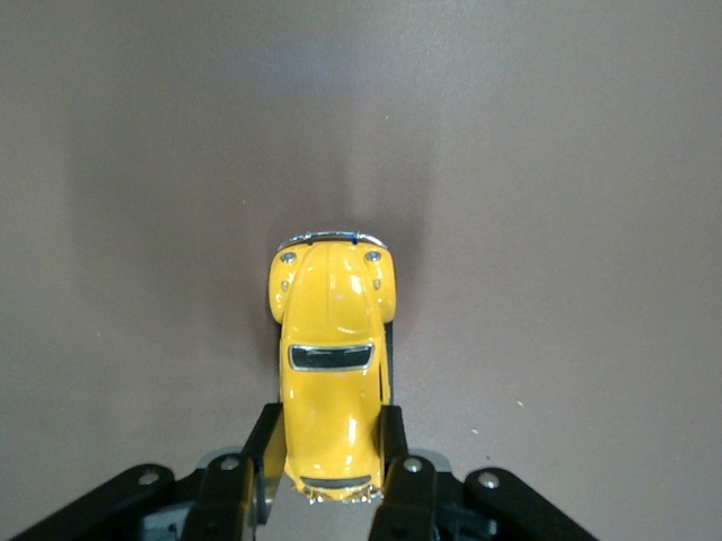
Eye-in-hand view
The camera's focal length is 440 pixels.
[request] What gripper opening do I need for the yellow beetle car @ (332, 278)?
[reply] About 3.8 cm, judging by the image.
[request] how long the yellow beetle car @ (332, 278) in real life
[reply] It's about 9.4 cm long.
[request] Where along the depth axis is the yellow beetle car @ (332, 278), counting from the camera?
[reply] I'd say 14.5 cm.
